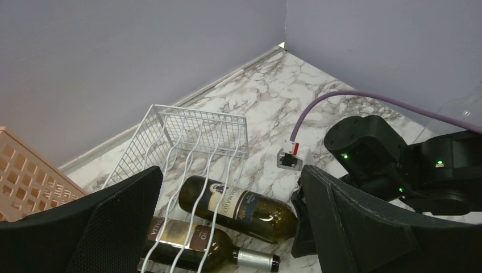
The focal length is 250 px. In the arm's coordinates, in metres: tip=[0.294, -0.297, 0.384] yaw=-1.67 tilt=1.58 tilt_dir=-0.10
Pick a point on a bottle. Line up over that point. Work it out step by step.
Bottle: at (256, 215)
Going straight down, the gripper lands: below the picture
Error right in the picture ≈ 0.019 m
Error up in the picture ≈ 0.088 m
Picture right, in the arm's axes = (cos(yaw), sin(yaw)) = (cos(-1.67), sin(-1.67)) = (-0.099, -0.995)
Picture up, in the arm's axes = (-sin(yaw), cos(yaw)) = (0.995, -0.099)
Move = error right · picture right + error up · picture up = 0.019 · (-0.099, -0.995) + 0.088 · (0.995, -0.099) = (0.086, -0.028) m
Target = tip + move = (0.294, -0.297) + (0.086, -0.028) = (0.380, -0.325) m
Distance to move = √(0.086² + (-0.028)²) = 0.090 m
Lined up to begin with (within 0.02 m)? 0.090 ≥ 0.02, so no
